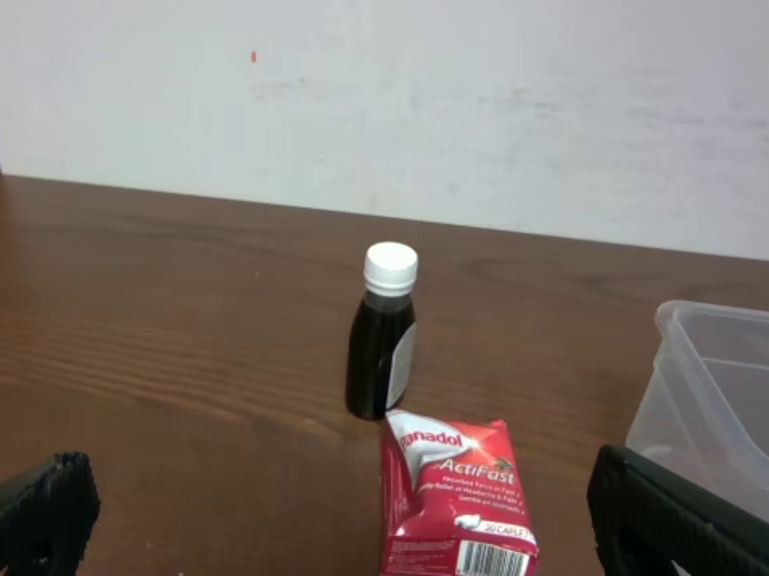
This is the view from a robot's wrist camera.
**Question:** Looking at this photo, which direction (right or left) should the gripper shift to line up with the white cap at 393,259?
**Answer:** right

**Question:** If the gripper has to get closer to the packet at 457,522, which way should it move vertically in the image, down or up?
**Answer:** down

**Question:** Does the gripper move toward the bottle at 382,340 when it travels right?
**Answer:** yes

